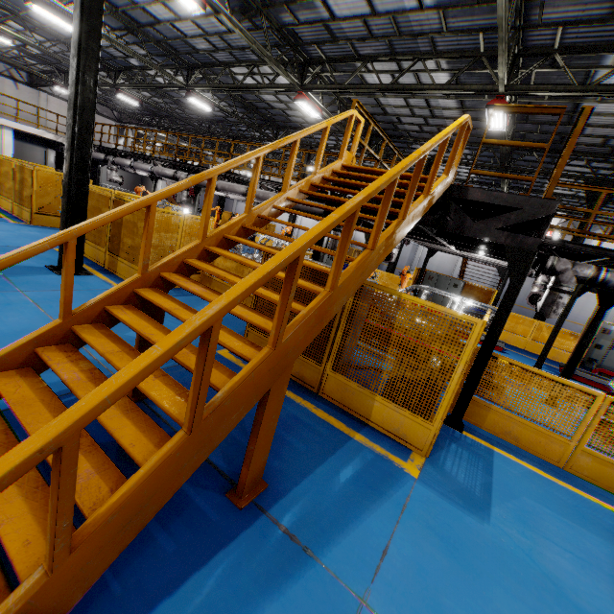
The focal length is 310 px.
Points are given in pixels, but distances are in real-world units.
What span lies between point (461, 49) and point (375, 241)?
10.1 meters

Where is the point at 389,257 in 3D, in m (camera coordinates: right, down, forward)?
(3.80, -2.26, 14.07)

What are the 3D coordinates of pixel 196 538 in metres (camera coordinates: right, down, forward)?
(-0.97, 2.04, 2.70)

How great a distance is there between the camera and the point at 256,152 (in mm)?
4402

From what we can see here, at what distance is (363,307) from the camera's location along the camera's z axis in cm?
505

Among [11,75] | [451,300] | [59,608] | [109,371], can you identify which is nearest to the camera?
[59,608]

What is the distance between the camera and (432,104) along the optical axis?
43.8ft

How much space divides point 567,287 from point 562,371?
2.29m

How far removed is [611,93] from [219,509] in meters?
12.4

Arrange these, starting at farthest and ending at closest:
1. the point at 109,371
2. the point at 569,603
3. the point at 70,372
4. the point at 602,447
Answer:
the point at 602,447
the point at 109,371
the point at 569,603
the point at 70,372

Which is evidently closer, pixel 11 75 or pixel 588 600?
pixel 588 600

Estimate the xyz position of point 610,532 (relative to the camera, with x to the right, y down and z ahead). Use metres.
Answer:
(4.12, 3.06, 4.16)

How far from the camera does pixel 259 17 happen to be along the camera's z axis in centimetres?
1073

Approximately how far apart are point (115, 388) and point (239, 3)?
1375 cm

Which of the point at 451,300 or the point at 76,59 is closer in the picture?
the point at 76,59

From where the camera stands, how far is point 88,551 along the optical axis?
1756 mm

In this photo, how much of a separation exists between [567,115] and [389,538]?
50.6ft

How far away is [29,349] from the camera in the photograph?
9.81 feet

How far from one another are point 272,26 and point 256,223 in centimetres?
1026

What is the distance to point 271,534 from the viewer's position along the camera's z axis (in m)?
2.91

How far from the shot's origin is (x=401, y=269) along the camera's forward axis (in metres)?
33.5

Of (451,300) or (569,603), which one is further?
(451,300)

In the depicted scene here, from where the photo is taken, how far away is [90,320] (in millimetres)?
3361
